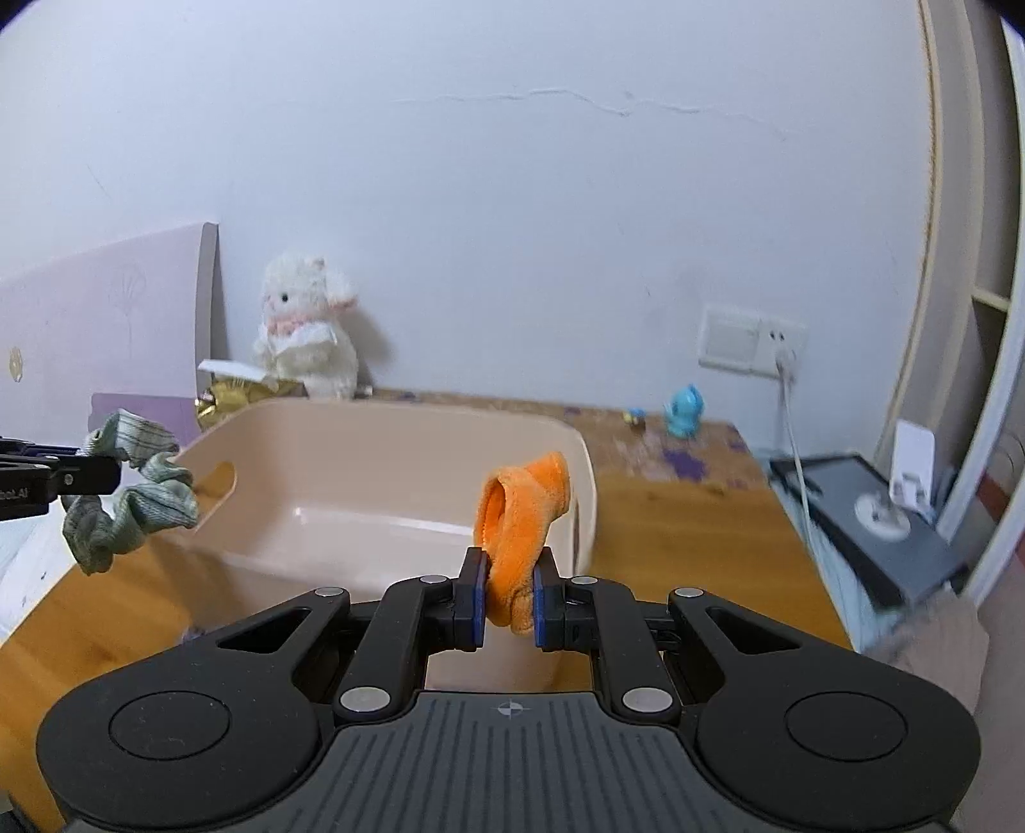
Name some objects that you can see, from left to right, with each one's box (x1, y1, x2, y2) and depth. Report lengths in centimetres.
beige plastic bin: [151, 399, 596, 692]; 42.8 cm
gold tissue pack: [195, 360, 306, 431]; 54.5 cm
white plush toy: [254, 255, 358, 399]; 57.4 cm
blue figurine: [664, 384, 704, 439]; 62.1 cm
white wall socket: [698, 307, 807, 377]; 63.4 cm
white charging cable: [776, 348, 814, 548]; 61.6 cm

